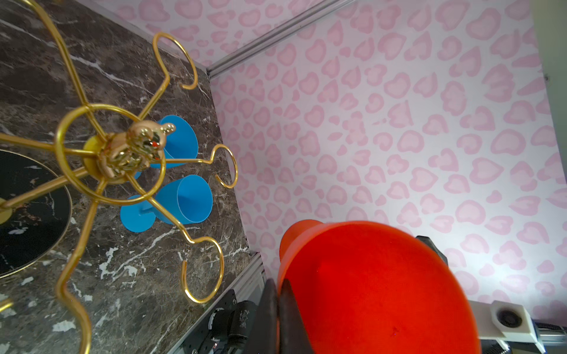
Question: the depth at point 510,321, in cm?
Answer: 24.3 cm

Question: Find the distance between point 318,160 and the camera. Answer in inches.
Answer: 28.7 in

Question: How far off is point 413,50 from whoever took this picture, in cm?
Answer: 59.0 cm

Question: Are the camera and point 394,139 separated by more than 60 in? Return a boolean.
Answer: false

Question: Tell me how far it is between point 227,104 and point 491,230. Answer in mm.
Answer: 969 mm

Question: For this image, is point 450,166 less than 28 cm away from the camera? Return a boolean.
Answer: false

